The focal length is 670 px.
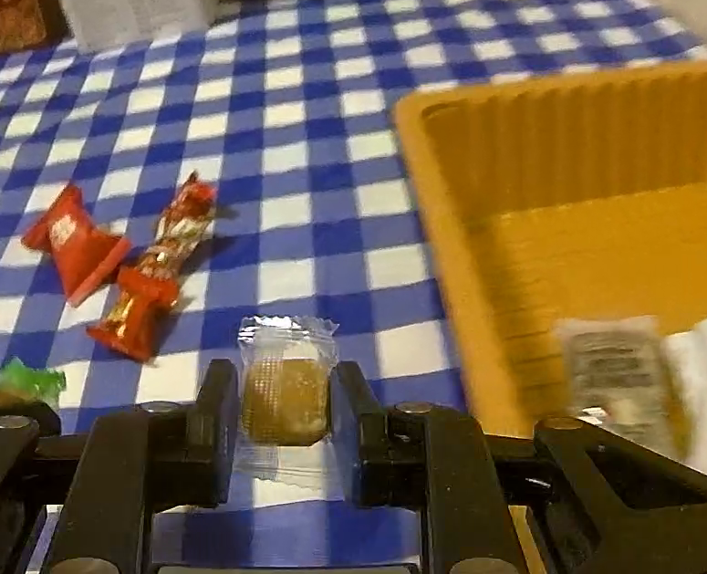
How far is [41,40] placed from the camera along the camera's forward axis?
615 millimetres

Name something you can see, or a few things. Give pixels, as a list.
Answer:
- clear-wrapped brown snack (285,395)

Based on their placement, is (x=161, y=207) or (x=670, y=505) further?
(x=161, y=207)

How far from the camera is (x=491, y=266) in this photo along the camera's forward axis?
1.101ft

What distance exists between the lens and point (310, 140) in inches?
17.30

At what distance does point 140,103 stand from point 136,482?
0.486 m

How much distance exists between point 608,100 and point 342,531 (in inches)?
9.86

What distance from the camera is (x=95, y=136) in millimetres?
479

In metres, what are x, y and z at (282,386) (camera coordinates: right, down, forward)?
(-0.015, 0.021, 0.143)

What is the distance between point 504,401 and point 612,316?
12.9cm

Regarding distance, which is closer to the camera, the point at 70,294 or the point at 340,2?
the point at 70,294

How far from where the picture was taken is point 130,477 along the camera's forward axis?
76mm

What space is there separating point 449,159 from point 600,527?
29.1 cm

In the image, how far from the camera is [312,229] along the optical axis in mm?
375

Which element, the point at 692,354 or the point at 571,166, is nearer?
the point at 692,354

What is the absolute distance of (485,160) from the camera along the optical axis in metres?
0.347

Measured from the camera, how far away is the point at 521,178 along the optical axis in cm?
35.4

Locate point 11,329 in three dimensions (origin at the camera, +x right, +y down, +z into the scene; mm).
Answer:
(-185, 27, 340)
